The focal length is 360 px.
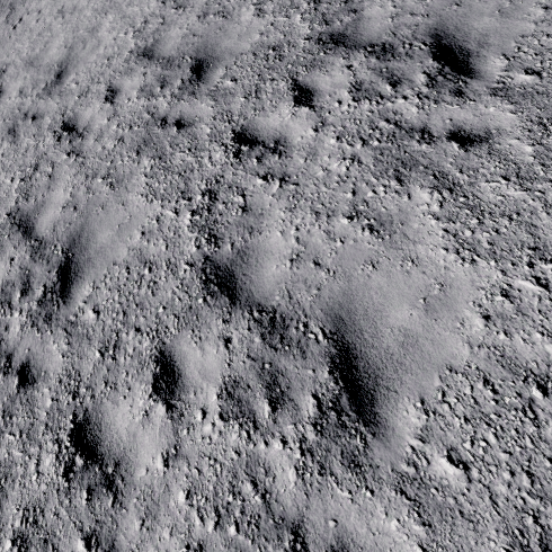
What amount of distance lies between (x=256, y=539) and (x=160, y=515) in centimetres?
91

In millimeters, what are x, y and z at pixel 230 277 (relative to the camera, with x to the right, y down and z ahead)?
(-514, 5, 4093)

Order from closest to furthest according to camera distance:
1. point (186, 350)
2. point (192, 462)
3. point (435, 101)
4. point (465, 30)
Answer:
point (192, 462) < point (186, 350) < point (435, 101) < point (465, 30)

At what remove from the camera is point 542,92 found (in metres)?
3.74

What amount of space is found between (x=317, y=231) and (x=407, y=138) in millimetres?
1550

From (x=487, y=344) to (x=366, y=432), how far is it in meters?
1.22

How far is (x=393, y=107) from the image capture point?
435 cm

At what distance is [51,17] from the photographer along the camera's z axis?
9.87 metres

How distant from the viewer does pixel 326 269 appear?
3.73m

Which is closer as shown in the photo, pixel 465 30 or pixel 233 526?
pixel 233 526

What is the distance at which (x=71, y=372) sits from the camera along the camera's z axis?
4280 millimetres

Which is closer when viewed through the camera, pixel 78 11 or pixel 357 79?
pixel 357 79

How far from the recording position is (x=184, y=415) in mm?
3596

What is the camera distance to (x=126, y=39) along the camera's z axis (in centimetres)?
767

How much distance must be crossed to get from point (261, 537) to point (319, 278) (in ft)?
7.33

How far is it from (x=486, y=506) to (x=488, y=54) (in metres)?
4.72

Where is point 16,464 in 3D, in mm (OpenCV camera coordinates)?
(-2770, 1997, 4012)

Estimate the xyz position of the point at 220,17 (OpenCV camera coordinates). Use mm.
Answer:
(-1088, -5070, 6771)

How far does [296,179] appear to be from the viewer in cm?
438

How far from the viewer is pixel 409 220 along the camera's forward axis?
365cm

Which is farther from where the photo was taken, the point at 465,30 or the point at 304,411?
the point at 465,30

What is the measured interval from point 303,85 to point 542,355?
14.5 feet

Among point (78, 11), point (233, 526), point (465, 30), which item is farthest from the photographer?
point (78, 11)
